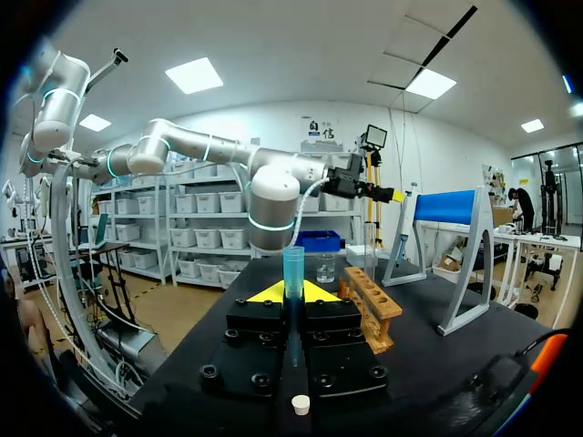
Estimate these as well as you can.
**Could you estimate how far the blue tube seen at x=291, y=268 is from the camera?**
Somewhere near 101 mm.

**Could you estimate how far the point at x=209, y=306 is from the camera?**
Somewhere near 1685 mm.

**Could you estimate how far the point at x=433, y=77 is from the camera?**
Somewhere near 1448 mm.

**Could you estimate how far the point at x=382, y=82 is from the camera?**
Somewhere near 1910 mm.

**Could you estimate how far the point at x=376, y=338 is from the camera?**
Somewhere near 255 mm.

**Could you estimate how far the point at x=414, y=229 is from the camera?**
Somewhere near 505 mm.

